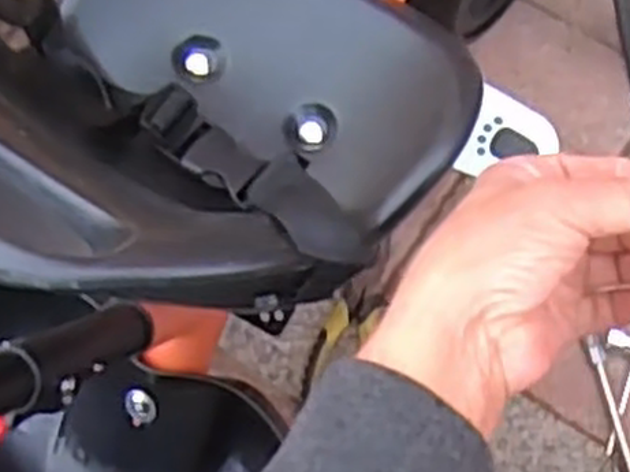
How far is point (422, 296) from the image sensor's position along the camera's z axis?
0.320 metres

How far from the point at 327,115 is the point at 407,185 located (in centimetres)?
6.2

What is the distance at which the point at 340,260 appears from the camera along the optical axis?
354 millimetres

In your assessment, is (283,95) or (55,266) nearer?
(55,266)

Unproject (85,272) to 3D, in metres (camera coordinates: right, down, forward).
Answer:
(-0.073, 0.012, 0.322)

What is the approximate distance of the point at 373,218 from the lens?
46.0cm

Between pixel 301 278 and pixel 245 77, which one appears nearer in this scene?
pixel 301 278

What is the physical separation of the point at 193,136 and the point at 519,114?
0.857 feet

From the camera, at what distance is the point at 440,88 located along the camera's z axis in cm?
48.6

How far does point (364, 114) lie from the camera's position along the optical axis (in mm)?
500

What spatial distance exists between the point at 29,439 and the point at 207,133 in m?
0.262

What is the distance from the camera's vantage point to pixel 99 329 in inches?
19.50

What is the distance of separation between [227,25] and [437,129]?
0.125 metres

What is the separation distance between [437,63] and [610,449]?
1.245 feet

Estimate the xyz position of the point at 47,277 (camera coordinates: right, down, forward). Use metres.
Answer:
(-0.084, 0.013, 0.316)

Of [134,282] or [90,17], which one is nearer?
[134,282]

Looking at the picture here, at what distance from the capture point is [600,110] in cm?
82.1

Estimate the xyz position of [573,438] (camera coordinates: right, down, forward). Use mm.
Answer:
(197, 154, 740)

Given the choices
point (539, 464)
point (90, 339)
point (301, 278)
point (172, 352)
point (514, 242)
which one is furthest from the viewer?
point (539, 464)

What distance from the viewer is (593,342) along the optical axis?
74.3 cm

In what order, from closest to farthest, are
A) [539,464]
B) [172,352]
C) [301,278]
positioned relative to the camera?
[301,278] < [172,352] < [539,464]

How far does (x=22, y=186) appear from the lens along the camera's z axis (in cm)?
35.8

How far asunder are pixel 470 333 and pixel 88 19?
0.281m
